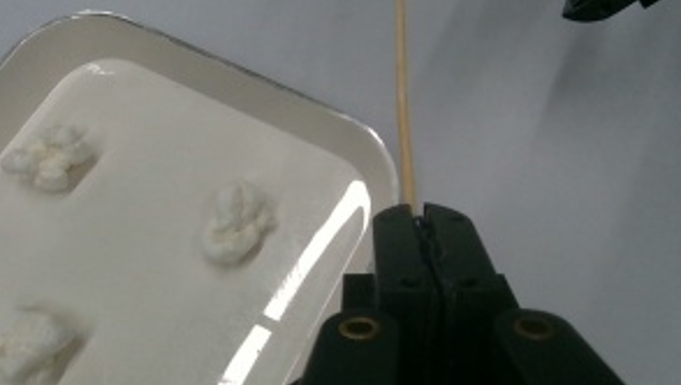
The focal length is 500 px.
What distance separates the white tray near (107, 28) from the camera (mm)? Roughly is fine.
Answer:
192 millimeters
Estimate the camera's range to the thin wooden skewer near (401, 68). (Unit: mm) Roughly is fine.
Answer:
194 millimeters
What's the distance from my viewpoint to the surface at (476, 84) (mm)? Roughly is fine.
Answer:
191 millimeters
